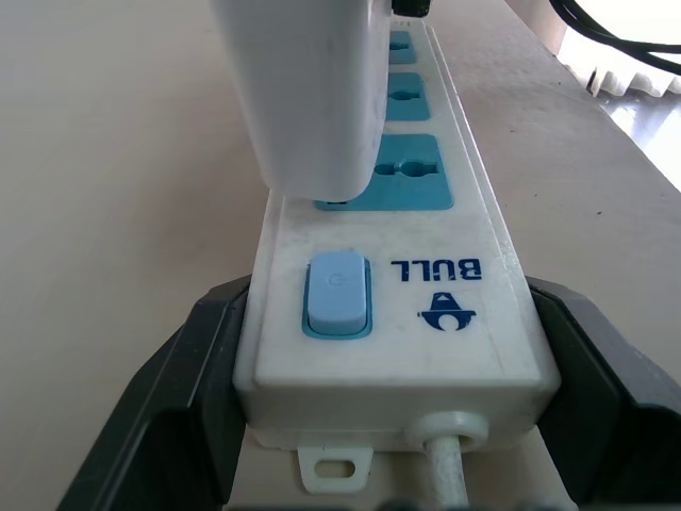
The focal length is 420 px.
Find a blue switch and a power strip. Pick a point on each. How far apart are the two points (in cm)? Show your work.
Blue switch: pixel (336, 277), depth ≈ 8.3 cm
Power strip: pixel (431, 375), depth ≈ 7.2 cm
Offset across the image ≈ 2.3 cm
Depth offset = 8.3 − 7.2 = 1.1 cm
Distance = √(offset across the image² + depth offset²) = √(2.3² + 1.1²) = 2.5 cm
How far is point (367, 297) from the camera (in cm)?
8.2
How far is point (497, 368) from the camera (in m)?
0.072
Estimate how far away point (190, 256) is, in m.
0.131
